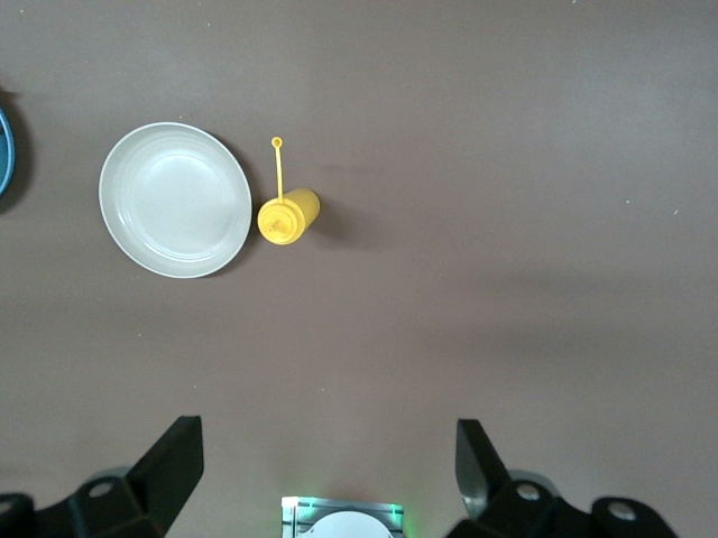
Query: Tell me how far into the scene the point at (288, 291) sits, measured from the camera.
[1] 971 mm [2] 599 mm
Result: [2]
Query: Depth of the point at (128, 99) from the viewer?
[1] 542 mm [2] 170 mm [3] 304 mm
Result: [1]
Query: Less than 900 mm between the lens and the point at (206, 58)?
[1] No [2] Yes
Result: [2]
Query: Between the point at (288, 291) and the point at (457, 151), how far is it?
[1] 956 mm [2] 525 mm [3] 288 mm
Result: [3]
